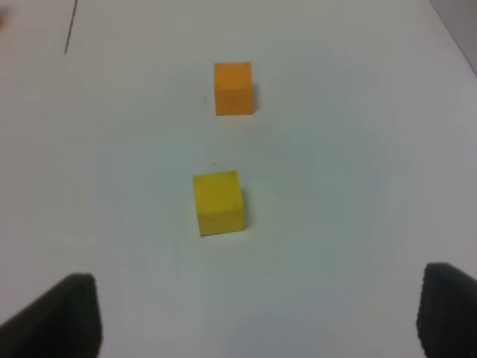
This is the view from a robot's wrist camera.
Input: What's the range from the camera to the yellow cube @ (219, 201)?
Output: approx. 38.3 cm
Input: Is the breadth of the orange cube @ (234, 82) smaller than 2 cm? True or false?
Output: false
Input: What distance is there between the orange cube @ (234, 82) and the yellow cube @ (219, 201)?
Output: approx. 14.9 cm
